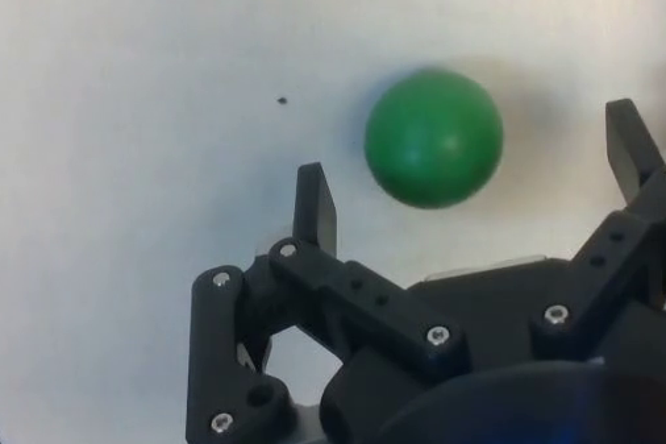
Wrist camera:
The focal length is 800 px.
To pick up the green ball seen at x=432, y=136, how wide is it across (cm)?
The green ball seen at x=432, y=136: about 4.4 centimeters.
